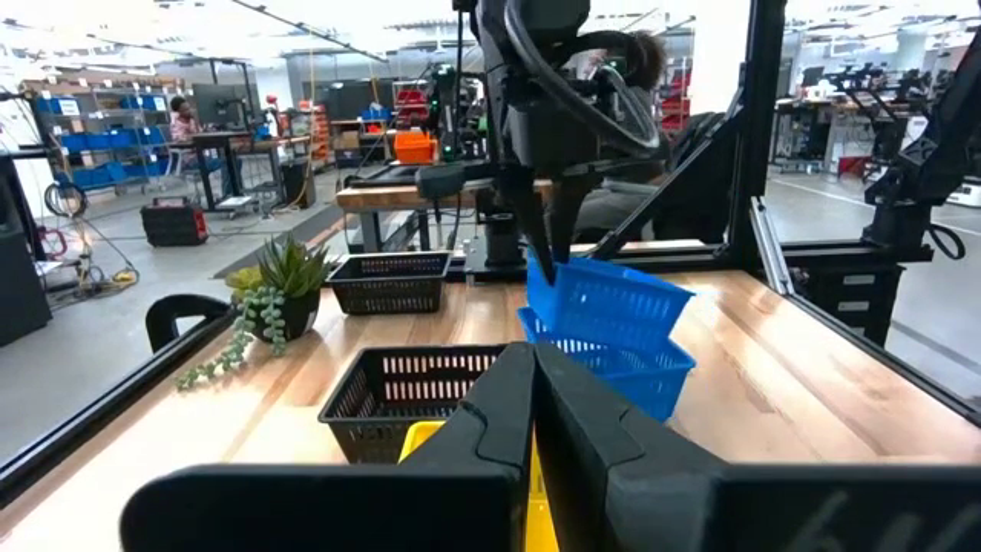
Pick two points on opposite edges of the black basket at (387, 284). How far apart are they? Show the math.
Actual size: about 14.1 cm
Edges: (332, 286), (442, 282)
Apparent size = sqrt((442 - 332)^2 + (286 - 282)^2) = 110 px
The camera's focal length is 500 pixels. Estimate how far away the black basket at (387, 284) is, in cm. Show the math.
Depth = focal length * actual size / apparent size = 500 * 14.1 / 110 = 64.1 cm
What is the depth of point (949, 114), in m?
0.666
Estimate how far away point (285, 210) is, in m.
4.884
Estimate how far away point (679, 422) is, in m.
0.405
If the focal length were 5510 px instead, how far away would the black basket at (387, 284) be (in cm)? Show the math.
Depth = focal length * actual size / apparent size = 5510 * 14.1 / 110 = 706.3 cm
